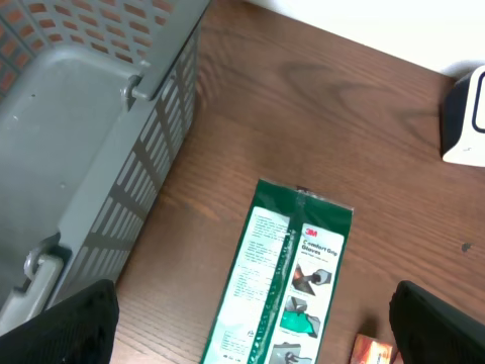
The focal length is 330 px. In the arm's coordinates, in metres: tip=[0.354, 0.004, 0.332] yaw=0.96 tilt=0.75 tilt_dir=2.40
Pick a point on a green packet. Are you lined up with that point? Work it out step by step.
Green packet: at (271, 320)
Going straight down, the gripper lands at: (219, 282)
Offset right in the picture ≈ 0.065 m
Offset up in the picture ≈ -0.045 m
Picture right, in the arm's axes = (cos(yaw), sin(yaw)) = (cos(0.96), sin(0.96)) = (0.574, 0.819)
Picture up, in the arm's axes = (-sin(yaw), cos(yaw)) = (-0.819, 0.574)
Move = offset right * picture right + offset up * picture up = 0.065 * (0.574, 0.819) + (-0.045) * (-0.819, 0.574) = (0.074, 0.027) m
Target = tip + move = (0.354, 0.004) + (0.074, 0.027) = (0.428, 0.031) m
Distance to move = sqrt(0.074^2 + 0.027^2) = 0.079 m
Lined up (within 0.02 m)? 0.079 >= 0.02, so no
